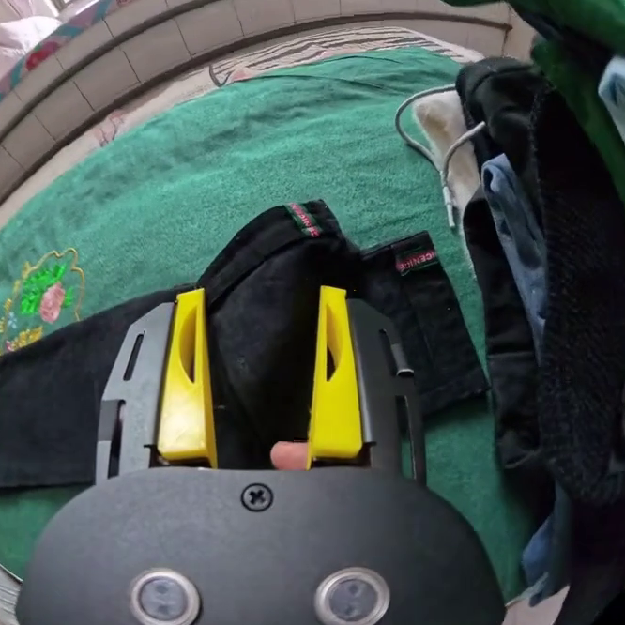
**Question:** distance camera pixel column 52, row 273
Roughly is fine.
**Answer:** 36 centimetres.

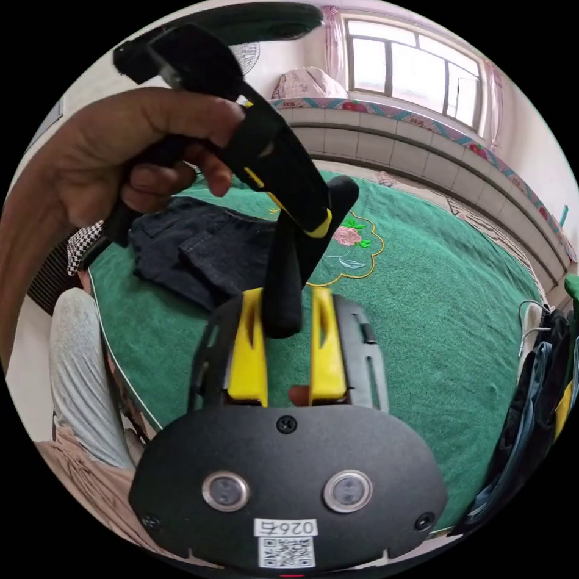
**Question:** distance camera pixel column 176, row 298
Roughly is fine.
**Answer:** 37 centimetres.

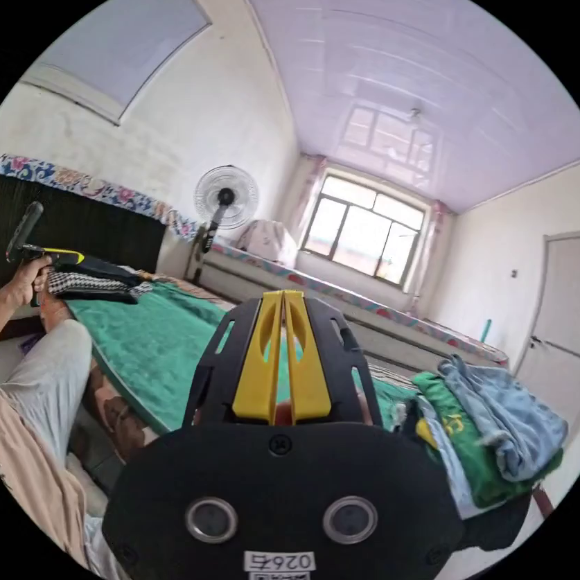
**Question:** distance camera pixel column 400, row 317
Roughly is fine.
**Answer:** 215 centimetres.

